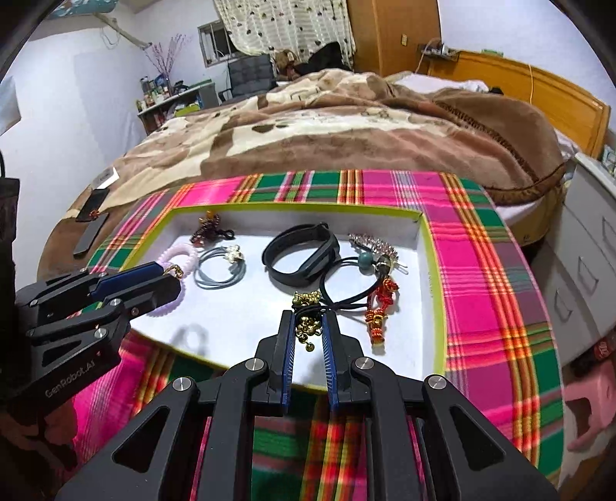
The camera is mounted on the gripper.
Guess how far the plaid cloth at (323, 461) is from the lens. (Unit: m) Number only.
0.102
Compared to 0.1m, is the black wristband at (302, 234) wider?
No
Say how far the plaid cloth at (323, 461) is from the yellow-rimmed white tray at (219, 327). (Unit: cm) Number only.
12.6
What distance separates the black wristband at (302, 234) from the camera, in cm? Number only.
21.5
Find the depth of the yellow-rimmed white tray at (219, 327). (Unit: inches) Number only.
6.8
